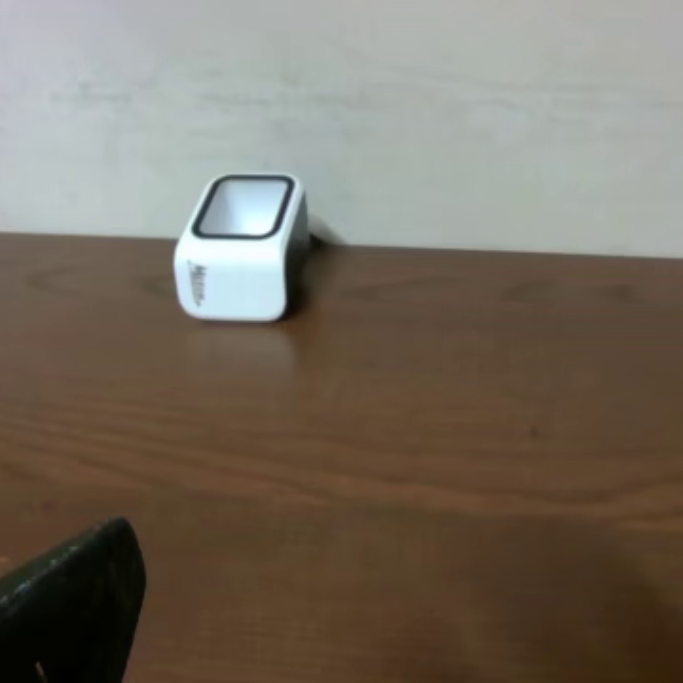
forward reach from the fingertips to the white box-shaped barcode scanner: 0.38 metres.
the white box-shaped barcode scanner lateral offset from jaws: Left by 0.15 metres.
